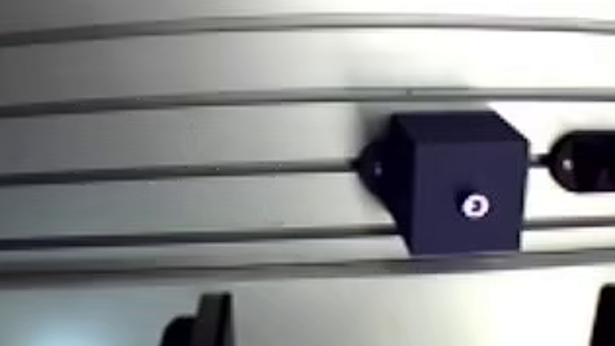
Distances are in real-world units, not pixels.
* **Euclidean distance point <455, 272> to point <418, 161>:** 134 mm
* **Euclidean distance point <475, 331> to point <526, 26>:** 235 mm
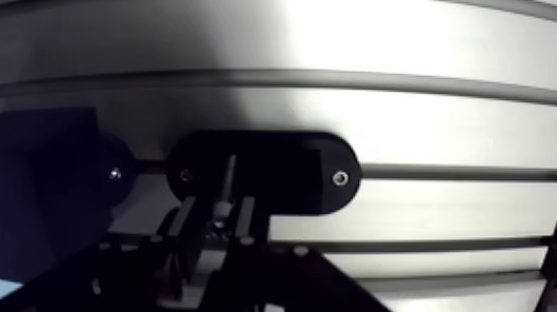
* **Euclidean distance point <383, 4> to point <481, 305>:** 204 mm
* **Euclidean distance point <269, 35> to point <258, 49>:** 9 mm
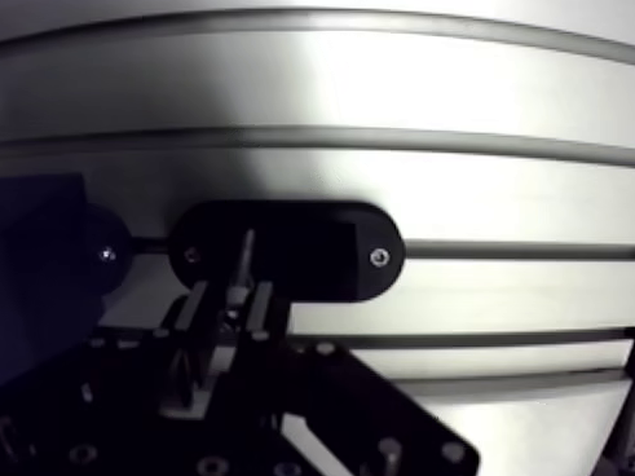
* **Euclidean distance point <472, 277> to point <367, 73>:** 106 mm
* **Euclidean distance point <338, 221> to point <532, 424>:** 166 mm
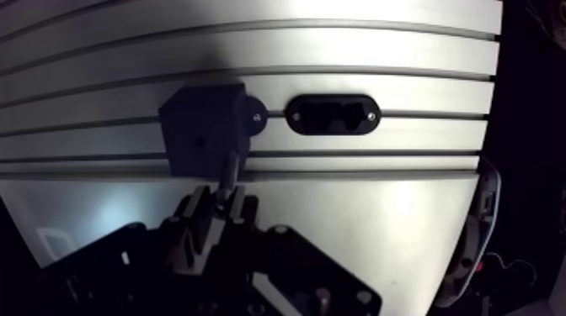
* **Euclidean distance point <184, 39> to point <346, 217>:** 292 mm
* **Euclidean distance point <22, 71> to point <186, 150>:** 301 mm
